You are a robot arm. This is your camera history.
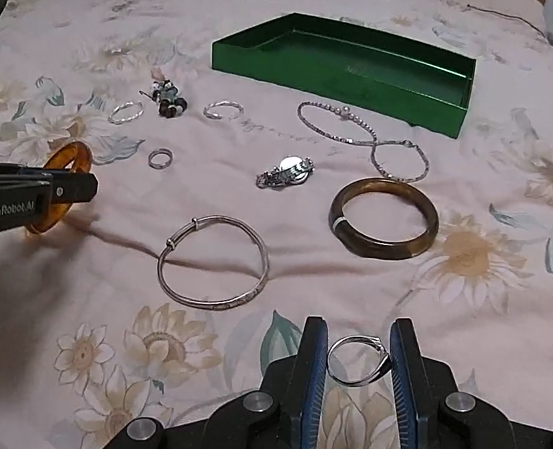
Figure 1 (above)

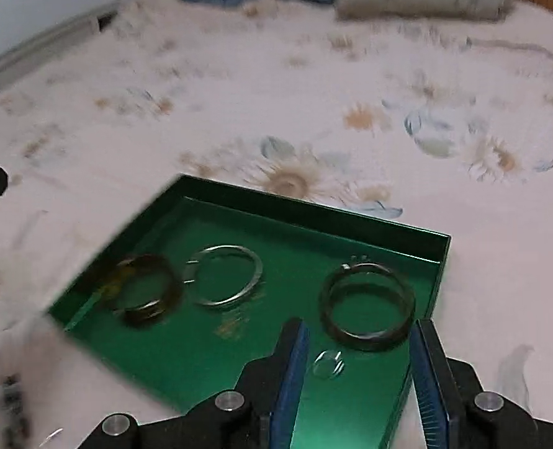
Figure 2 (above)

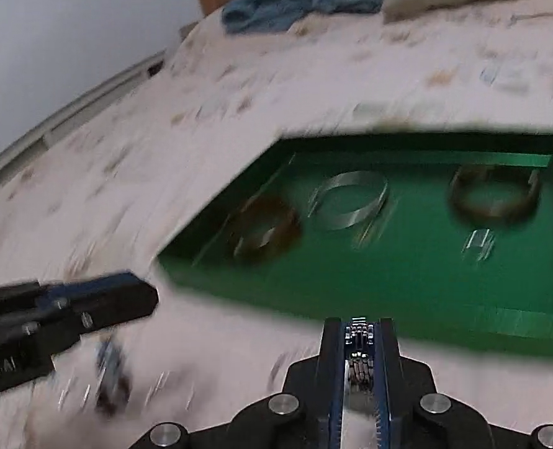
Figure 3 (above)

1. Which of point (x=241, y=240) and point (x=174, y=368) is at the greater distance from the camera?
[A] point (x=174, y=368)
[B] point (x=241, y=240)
[B]
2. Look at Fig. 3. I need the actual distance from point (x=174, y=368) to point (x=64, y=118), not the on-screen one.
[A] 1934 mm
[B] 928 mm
[A]
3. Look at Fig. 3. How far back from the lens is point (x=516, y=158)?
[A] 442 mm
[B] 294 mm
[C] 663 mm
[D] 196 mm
[B]
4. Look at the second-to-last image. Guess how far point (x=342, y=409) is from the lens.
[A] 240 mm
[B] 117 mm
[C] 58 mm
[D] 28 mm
[A]
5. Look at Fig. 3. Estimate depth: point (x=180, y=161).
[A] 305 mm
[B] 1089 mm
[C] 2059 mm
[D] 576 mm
[D]
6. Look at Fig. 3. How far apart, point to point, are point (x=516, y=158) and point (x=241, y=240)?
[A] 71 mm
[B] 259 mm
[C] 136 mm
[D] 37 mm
[B]
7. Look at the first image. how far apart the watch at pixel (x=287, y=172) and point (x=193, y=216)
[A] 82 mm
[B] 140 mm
[A]
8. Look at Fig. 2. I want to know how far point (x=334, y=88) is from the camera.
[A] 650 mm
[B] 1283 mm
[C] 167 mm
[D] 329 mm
[A]
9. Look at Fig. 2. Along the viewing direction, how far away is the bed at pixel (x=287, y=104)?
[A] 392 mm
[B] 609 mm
[B]
